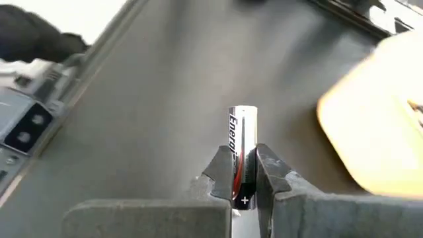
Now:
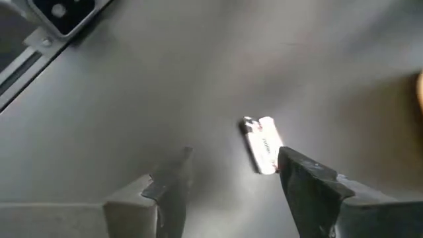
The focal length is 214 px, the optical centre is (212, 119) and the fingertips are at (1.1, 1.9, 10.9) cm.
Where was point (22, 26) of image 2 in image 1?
out of view
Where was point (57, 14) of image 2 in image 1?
[23, 140]
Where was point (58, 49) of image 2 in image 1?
[22, 163]
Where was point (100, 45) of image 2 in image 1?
[62, 145]
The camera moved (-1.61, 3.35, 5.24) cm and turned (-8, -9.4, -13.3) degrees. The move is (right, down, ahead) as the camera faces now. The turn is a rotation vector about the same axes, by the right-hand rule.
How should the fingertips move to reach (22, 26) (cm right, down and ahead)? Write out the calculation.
In image 1: out of view, so can't triangulate
Depth by eye ≈ 18.3 cm
Right of the camera ≈ -16.4 cm
Down from the camera ≈ -8.1 cm
Offset = (right, down, depth) − fingertips = (-16.4, -8.1, 18.3) − (1.1, 1.9, 10.9) = (-17.5, -10.0, 7.4) cm
If I closed now, would that point be between the fingertips? no
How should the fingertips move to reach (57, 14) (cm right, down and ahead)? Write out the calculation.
In image 1: (23, 140)
Lens distortion: small
Corrected for the turn = (23, 140) rotated by (8, 9.4, 13.3) degrees = (80, 74)
Shift in y = 74 − 14 = 60 px
Pixels from centre = 74 − 119 = -45 px
Depth = (focal length × move down − pixels from centre × move ahead) ÷ shift = (214 × 3.35 − (-45) × 5.24) ÷ 60 = (716.9 − (-235.8)) ÷ 60 = 952.7 ÷ 60 = 15.9 cm
Right of the camera = (x − centre x) × depth ÷ focal length = (57 − 212) × 15.9 ÷ 214 = -11.5 cm
Down from the camera = (y − centre y) × depth ÷ focal length = (14 − 119) × 15.9 ÷ 214 = -7.8 cm
Offset = (right, down, depth) − fingertips = (-11.5, -7.8, 15.9) − (1.1, 1.9, 10.9) = (-12.6, -9.7, 5.0) cm
If I closed now, would that point be between the fingertips? no
